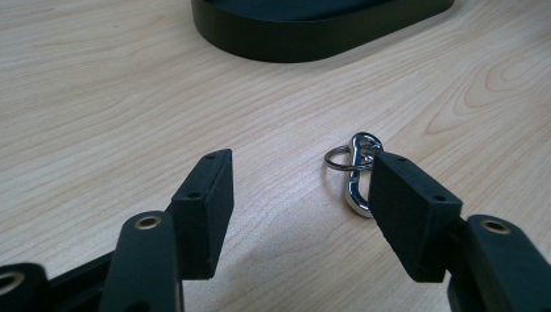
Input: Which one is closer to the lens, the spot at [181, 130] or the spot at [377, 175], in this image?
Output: The spot at [377, 175] is the nearer one.
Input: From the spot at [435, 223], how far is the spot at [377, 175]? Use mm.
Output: That's roughly 27 mm.
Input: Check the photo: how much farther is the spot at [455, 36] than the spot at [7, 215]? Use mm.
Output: About 124 mm.
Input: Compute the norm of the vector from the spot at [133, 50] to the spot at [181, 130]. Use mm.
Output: I get 97 mm.
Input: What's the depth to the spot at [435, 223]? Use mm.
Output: Roughly 68 mm.
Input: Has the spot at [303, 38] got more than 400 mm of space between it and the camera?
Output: No
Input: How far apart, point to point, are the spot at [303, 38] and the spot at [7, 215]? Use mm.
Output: About 192 mm, straight-line.
